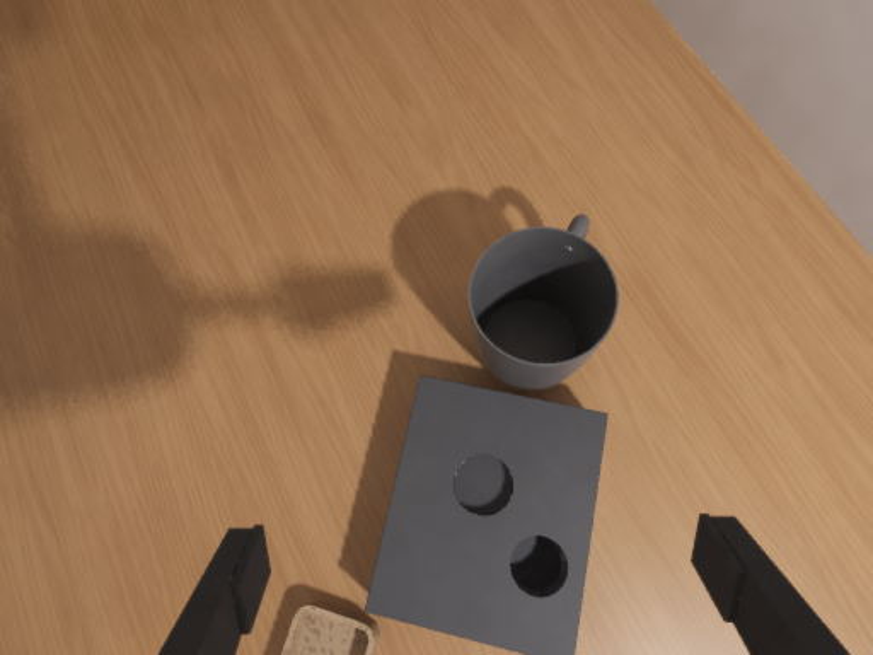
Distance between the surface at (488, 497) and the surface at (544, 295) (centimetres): 13.3
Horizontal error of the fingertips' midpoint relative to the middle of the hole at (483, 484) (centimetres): 2.1
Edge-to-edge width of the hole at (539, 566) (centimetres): 3.0
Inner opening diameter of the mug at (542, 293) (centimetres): 7.2
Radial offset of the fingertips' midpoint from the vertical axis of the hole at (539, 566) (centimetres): 3.6
